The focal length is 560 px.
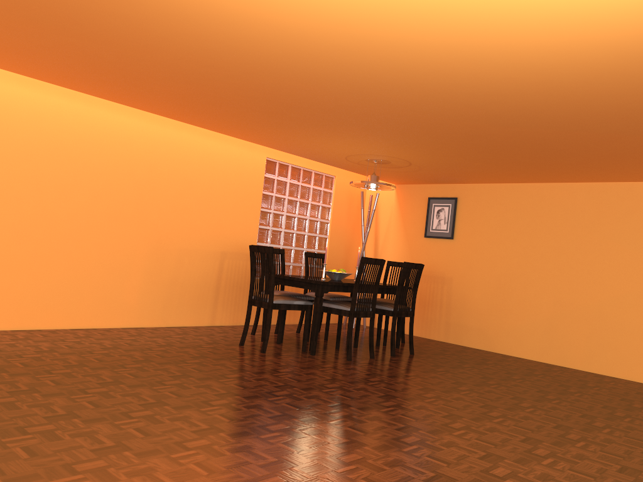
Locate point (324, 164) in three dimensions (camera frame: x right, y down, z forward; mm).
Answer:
(39, -865, 6312)

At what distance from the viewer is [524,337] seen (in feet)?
17.7

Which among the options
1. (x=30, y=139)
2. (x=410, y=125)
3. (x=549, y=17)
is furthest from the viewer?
(x=30, y=139)

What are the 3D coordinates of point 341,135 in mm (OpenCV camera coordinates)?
(153, -815, 4316)

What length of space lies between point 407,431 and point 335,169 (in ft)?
13.9

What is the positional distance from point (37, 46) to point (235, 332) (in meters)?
2.89

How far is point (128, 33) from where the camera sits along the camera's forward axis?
2630 millimetres

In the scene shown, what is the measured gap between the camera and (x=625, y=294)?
4.85m

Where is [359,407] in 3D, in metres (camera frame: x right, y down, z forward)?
(0.20, 0.87, 2.93)

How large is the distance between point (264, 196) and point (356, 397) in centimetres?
300

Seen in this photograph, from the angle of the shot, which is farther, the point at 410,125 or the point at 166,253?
the point at 166,253

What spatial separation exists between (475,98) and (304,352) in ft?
7.74

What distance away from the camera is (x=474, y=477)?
210 cm

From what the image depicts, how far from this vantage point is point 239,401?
279 cm

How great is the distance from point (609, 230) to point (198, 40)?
4025 mm

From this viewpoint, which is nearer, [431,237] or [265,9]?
[265,9]

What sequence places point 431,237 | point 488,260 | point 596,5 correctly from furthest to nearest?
point 431,237
point 488,260
point 596,5

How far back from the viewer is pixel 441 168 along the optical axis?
5.24 m

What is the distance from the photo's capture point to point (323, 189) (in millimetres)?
6348

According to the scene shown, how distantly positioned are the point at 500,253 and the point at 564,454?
3.33 meters

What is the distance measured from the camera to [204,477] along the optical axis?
1.83m

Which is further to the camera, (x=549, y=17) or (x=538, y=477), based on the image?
(x=538, y=477)

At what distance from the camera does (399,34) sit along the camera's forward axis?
231cm
